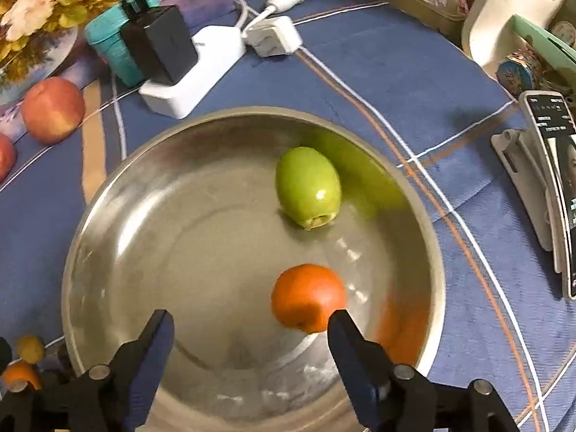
If the camera stays put, does the metal bowl at column 187, row 231 need to go right or left to end up horizontally centred? -> right
Must the teal box at column 103, row 32 go left or right to be in the horizontal centre of the picture? -> right
Is the green fruit at column 309, row 191 on the right-hand or left-hand side of the metal bowl at column 187, row 231 in this picture? -> right
To reach the teal box at column 103, row 32, which is stationary, would the orange at column 306, row 294 move closer to the camera or farther from the camera? -> farther
